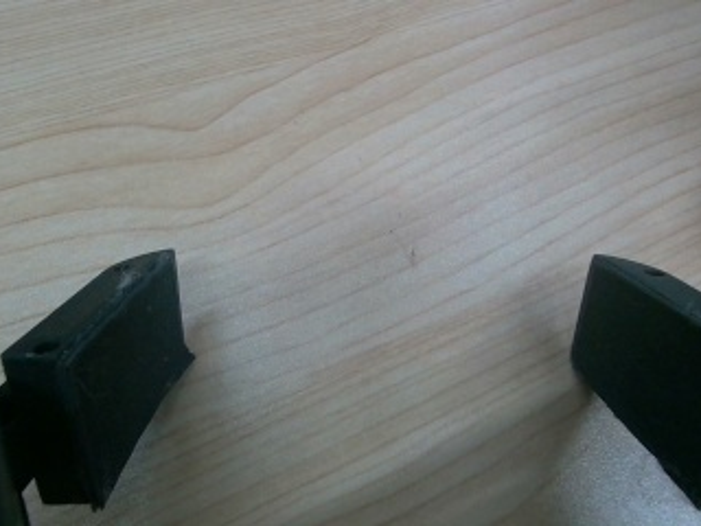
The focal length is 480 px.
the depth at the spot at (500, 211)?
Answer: 12.0 cm.
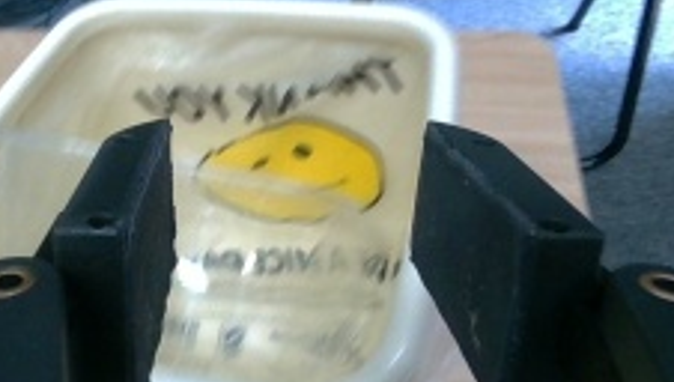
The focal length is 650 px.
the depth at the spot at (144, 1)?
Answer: 25.1 cm.
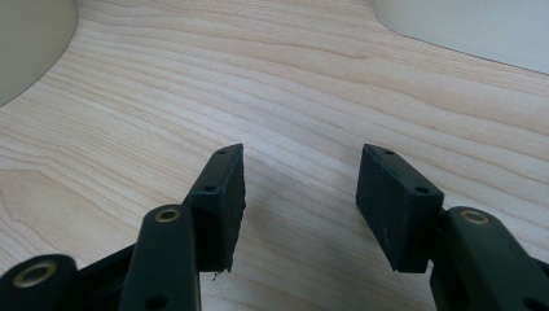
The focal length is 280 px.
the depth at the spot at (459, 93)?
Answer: 12.5 cm.
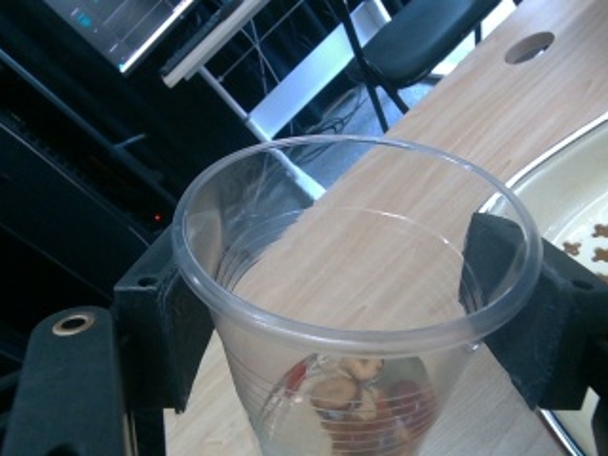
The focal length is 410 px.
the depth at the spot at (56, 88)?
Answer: 166.5 cm.
